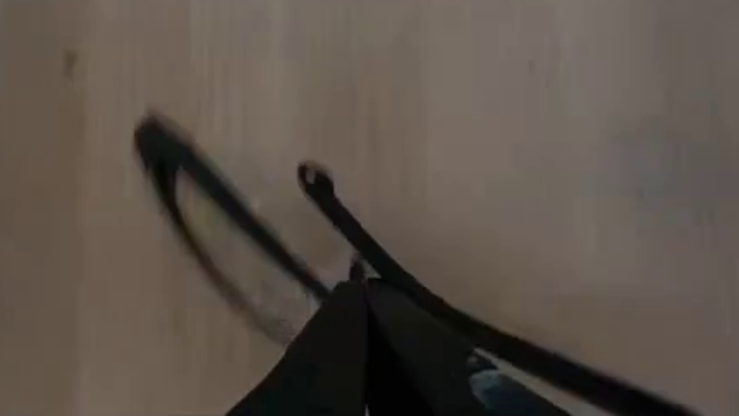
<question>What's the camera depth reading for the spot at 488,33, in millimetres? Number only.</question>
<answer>189</answer>
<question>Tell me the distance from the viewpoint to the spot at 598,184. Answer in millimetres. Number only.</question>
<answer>180</answer>
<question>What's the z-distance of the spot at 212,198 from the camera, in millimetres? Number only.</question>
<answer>198</answer>
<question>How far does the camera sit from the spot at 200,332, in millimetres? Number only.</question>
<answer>194</answer>
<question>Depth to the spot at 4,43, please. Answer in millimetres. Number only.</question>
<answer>219</answer>
